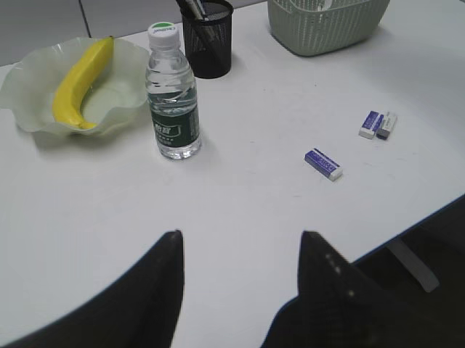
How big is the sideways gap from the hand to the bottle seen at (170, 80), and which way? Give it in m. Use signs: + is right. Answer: -0.073
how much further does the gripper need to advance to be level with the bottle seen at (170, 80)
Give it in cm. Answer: 29.8
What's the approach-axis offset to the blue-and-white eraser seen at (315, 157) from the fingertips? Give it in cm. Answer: 33.9
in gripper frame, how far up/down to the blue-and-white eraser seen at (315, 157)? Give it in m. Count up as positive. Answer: -0.088
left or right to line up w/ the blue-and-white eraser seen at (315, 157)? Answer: right
